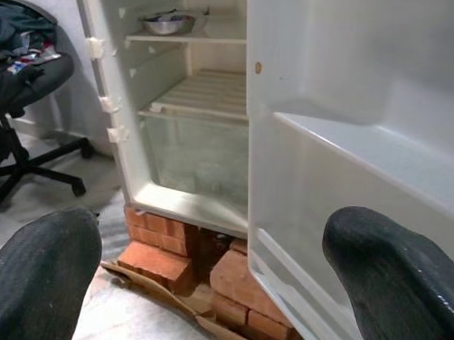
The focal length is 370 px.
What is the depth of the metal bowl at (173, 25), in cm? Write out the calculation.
Actual span ≈ 10.9 cm
Edge pixels: (145, 28), (194, 24)
Apparent span = √((194 − 145)² + (28 − 24)²) = 49 px
Depth = focal length × actual span / apparent span = 370 × 10.9 / 49 = 82.3 cm
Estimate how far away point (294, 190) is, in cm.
51.6
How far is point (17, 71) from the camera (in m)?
1.165
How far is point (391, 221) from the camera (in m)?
0.084
